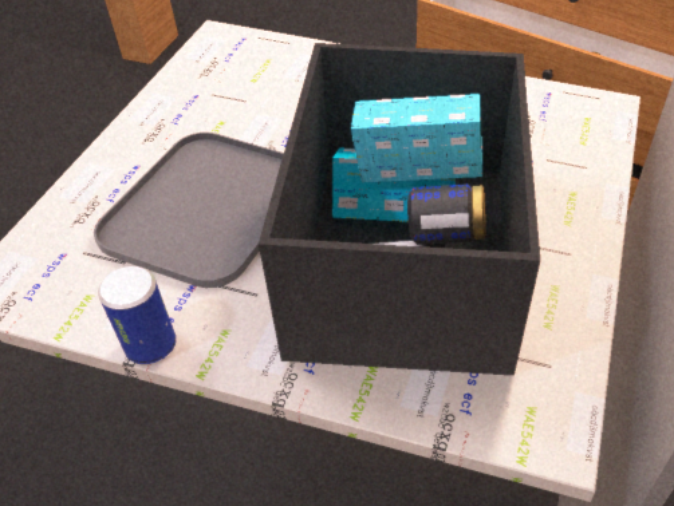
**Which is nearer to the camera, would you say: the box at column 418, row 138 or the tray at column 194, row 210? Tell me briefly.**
The box, by the look of it.

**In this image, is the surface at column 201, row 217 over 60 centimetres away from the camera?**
yep

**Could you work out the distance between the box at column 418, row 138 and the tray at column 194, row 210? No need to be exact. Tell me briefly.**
It comes to 38 centimetres.

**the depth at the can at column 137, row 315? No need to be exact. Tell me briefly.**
88 centimetres, roughly.

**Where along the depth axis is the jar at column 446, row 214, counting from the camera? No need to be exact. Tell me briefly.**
The jar at column 446, row 214 sits about 91 centimetres away.

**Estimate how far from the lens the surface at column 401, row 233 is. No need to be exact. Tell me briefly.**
I'd estimate 108 centimetres.

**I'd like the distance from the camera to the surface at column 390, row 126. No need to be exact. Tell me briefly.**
It's 94 centimetres away.

